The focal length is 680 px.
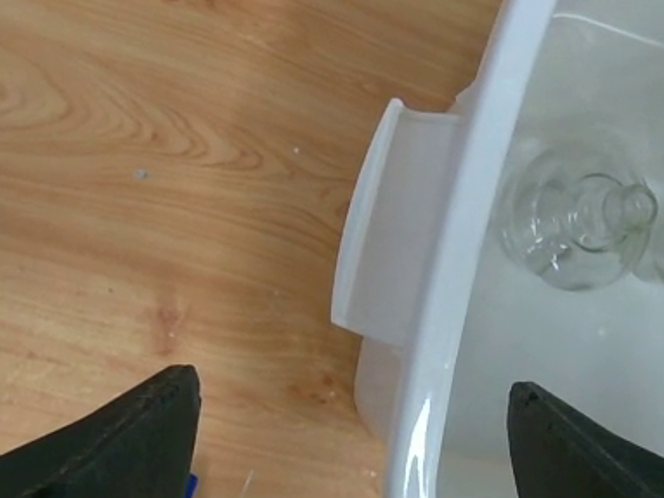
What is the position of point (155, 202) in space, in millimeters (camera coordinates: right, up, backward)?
(-93, 24, -361)

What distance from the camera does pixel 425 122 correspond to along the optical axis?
0.24 m

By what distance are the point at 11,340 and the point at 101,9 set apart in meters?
0.18

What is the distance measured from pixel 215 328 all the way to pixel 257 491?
0.09 m

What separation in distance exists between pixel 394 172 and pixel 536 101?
140mm

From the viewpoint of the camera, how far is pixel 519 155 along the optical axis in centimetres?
39.4

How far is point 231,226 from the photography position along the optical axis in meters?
0.37

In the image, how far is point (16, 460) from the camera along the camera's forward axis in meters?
0.09

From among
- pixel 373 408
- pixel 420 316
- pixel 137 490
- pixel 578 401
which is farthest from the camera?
pixel 578 401

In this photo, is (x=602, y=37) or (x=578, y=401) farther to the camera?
(x=578, y=401)

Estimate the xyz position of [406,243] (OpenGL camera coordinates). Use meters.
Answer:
(0.026, 0.002, -0.235)

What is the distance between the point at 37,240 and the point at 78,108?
0.233ft

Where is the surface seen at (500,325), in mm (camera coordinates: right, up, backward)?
(98, -45, -389)

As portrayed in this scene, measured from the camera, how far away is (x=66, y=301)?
35.0cm

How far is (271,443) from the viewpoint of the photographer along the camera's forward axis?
1.188ft

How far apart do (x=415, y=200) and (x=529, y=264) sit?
0.17m

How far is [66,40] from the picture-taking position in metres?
0.36

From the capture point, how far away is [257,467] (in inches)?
14.17

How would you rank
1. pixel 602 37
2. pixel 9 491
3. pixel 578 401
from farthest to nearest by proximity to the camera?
1. pixel 578 401
2. pixel 602 37
3. pixel 9 491

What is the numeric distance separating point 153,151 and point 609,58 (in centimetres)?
22.6

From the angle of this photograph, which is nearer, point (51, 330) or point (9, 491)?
point (9, 491)

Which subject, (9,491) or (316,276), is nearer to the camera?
(9,491)

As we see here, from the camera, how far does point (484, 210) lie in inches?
8.02
